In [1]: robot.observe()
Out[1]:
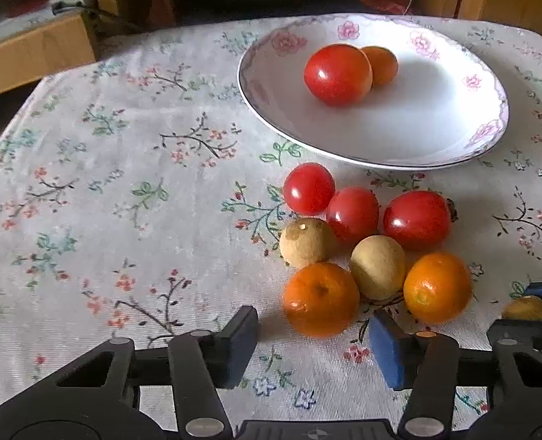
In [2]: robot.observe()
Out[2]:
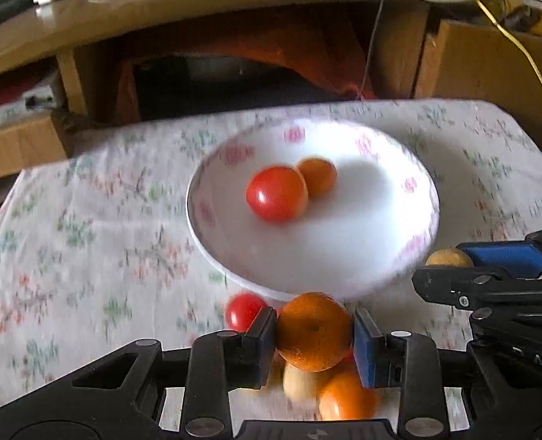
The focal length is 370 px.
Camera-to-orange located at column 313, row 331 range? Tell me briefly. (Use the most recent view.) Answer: I'd estimate 13.6 cm.
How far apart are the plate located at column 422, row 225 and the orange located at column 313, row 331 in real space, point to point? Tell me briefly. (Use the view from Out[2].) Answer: Approximately 14.7 cm.
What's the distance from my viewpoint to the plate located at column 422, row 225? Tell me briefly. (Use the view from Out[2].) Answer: It's roughly 24.4 cm from the lens.
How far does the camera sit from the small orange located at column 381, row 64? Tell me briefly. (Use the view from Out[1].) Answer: That's 23.8 cm.
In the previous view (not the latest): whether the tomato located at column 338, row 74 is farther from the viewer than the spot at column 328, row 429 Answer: Yep.
